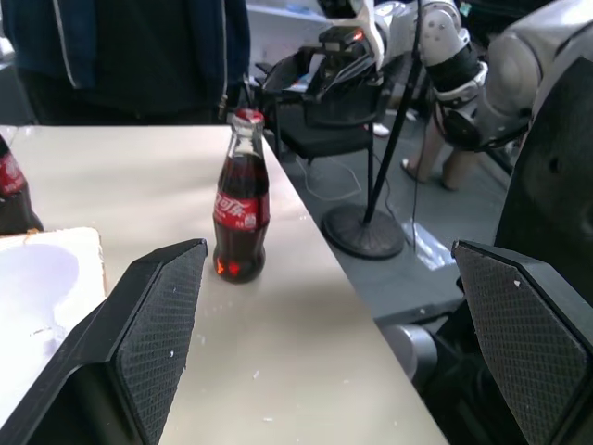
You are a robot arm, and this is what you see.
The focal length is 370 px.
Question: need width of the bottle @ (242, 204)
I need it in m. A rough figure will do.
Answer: 0.05 meters

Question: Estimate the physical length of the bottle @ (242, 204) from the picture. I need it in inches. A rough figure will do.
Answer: 7 inches

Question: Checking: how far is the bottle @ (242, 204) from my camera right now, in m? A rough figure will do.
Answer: 0.34 meters

